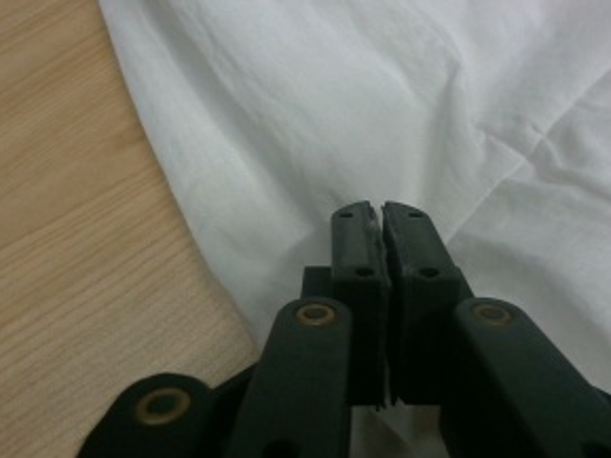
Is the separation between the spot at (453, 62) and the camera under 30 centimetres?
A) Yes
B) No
A) Yes
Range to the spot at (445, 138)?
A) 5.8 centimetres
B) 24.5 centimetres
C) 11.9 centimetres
C) 11.9 centimetres
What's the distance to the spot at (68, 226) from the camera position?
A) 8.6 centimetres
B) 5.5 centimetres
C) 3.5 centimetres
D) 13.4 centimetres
D) 13.4 centimetres
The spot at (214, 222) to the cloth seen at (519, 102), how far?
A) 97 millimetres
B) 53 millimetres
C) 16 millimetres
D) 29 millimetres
A) 97 millimetres
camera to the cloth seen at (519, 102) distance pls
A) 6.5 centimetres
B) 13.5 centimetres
B) 13.5 centimetres
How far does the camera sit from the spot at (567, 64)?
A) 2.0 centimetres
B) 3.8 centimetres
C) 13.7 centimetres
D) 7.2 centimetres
C) 13.7 centimetres
